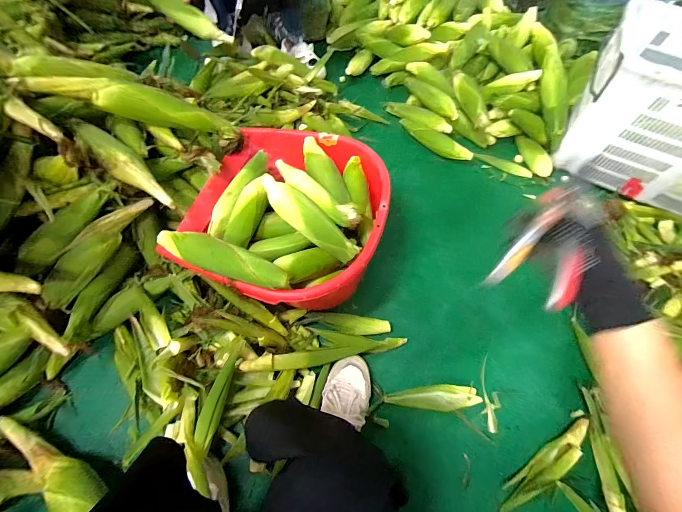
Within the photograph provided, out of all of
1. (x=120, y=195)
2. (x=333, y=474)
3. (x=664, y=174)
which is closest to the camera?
(x=333, y=474)

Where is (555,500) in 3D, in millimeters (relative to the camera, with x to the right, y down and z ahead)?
(429, 488, 591)

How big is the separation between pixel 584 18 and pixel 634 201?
2.930 ft

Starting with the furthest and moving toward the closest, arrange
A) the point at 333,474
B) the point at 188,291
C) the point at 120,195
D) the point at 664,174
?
1. the point at 664,174
2. the point at 188,291
3. the point at 120,195
4. the point at 333,474

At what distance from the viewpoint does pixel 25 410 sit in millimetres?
624

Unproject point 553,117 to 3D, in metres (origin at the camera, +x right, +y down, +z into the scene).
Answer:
(0.652, -0.424, 0.907)

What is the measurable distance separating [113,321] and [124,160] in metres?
0.371

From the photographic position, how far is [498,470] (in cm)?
61.8

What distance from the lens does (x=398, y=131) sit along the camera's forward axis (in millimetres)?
1070

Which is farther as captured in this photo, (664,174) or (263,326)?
(664,174)

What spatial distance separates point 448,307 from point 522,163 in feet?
2.014

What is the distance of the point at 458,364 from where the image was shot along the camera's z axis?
2.334 feet

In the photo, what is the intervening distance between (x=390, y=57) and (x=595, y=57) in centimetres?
65.6

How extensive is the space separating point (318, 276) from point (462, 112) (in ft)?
2.652

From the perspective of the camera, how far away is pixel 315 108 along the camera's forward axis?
0.990 meters

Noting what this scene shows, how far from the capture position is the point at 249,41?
1.176 meters

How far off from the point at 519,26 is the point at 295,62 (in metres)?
0.787

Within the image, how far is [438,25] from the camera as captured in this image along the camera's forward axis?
3.466ft

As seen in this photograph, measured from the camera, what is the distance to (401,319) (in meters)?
0.773

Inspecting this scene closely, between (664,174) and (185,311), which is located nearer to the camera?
(185,311)

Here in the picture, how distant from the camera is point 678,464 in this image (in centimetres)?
23.8

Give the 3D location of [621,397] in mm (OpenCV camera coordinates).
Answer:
(264, 133, 278)

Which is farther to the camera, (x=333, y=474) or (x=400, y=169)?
(x=400, y=169)
